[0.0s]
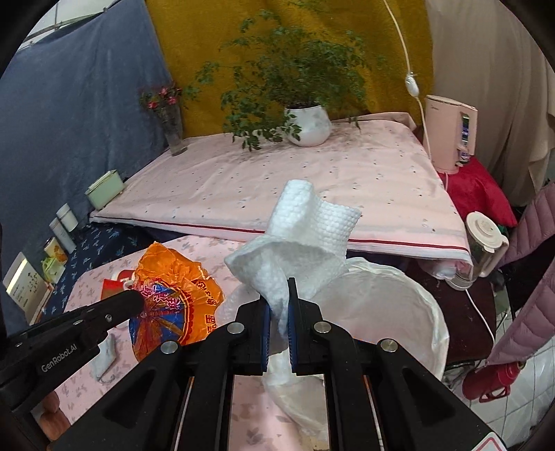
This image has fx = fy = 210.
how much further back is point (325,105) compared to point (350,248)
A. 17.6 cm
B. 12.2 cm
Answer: B. 12.2 cm
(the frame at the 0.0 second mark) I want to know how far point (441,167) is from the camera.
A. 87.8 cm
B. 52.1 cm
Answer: B. 52.1 cm
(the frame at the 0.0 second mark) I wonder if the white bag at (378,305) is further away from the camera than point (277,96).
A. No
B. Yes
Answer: A. No
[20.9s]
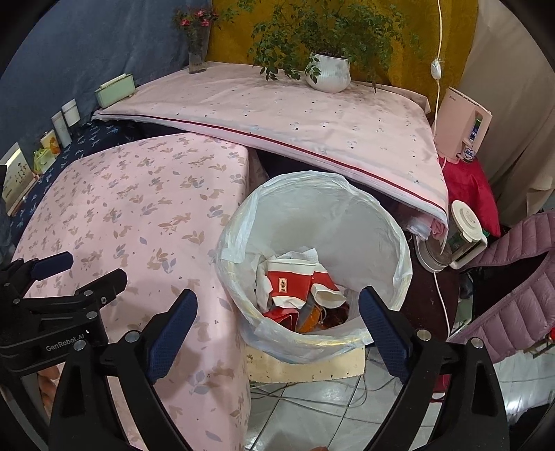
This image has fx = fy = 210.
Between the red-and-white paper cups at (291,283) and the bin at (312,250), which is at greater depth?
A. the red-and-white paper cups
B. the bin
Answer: B. the bin
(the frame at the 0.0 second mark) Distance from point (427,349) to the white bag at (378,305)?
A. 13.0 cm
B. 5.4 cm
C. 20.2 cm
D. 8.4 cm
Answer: A. 13.0 cm
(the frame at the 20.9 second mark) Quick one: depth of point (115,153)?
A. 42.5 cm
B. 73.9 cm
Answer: A. 42.5 cm
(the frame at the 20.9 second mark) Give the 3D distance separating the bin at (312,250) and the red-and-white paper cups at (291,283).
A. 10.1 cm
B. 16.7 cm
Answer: A. 10.1 cm
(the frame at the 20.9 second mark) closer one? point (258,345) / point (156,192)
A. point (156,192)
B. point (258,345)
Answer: B. point (258,345)
